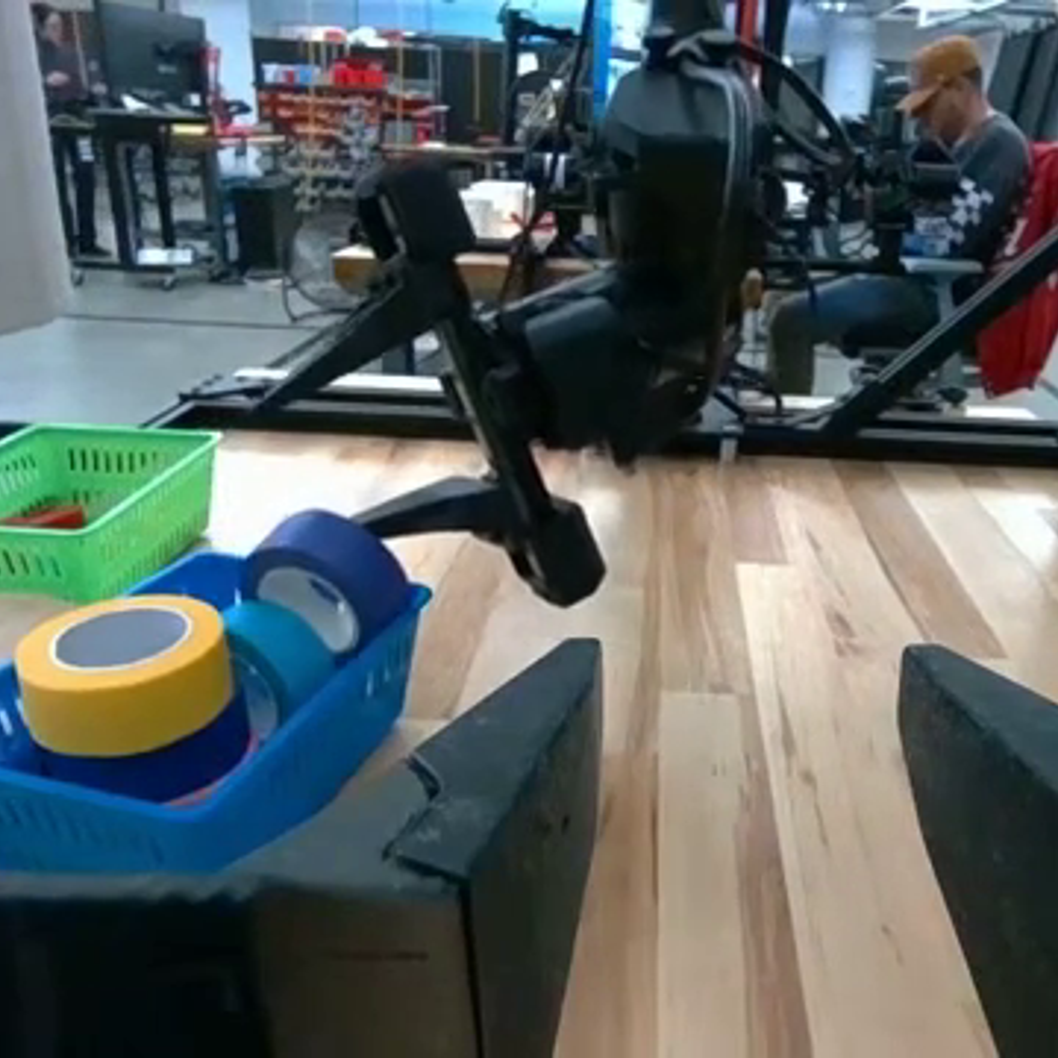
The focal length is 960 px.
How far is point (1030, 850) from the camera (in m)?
0.07
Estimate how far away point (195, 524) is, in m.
0.57
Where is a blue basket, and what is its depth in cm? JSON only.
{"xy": [33, 824], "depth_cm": 29.0}
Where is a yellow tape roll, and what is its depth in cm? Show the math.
Position in the image: (124, 671)
Edge pixels: (110, 600), (137, 753)
Span in pixels = sqrt((137 - 110)^2 + (753 - 600)^2) = 155 px
Actual span: about 5.2 cm
Depth = focal length * actual span / span in pixels = 960 * 5.2 / 155 = 32.2 cm
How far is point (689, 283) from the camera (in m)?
0.39
